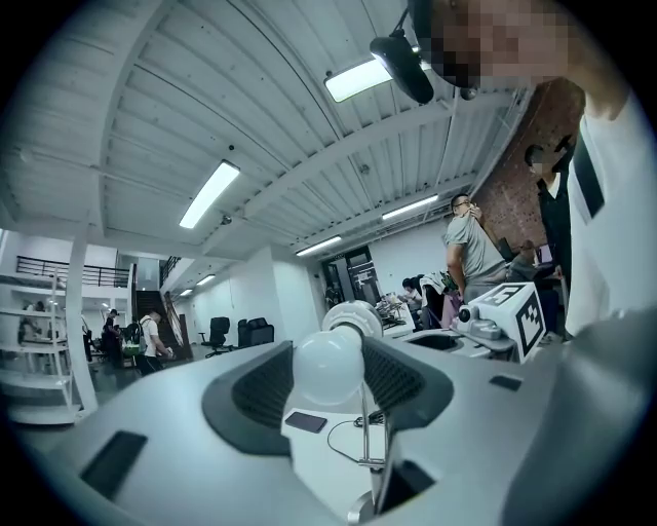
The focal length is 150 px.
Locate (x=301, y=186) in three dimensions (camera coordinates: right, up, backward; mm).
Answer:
(-459, 1244, -2373)

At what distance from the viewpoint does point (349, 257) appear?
5.867 metres

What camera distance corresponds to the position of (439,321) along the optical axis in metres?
1.623

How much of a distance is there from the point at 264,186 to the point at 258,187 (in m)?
0.095

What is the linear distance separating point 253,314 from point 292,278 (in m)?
1.456

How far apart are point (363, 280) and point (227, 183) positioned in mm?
5107

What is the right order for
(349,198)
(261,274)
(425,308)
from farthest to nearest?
(261,274)
(349,198)
(425,308)

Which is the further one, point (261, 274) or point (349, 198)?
point (261, 274)

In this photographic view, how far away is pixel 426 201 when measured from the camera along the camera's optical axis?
3252mm

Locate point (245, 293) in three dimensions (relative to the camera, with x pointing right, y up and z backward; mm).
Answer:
(-2342, -873, -4013)

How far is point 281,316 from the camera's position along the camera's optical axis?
136.38 inches

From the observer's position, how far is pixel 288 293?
394.0cm

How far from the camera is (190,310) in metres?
4.457

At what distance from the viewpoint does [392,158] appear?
2.217 meters

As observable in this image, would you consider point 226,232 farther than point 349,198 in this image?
No

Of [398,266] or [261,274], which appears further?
[398,266]

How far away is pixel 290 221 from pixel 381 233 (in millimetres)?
3263

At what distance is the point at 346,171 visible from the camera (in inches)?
90.30

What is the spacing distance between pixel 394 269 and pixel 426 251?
4.354 ft

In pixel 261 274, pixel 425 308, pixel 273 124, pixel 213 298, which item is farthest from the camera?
pixel 213 298

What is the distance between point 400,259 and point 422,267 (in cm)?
81.8

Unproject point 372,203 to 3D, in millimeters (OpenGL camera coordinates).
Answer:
(1027, 1404, -3526)

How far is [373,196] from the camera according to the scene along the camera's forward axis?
323.2 cm
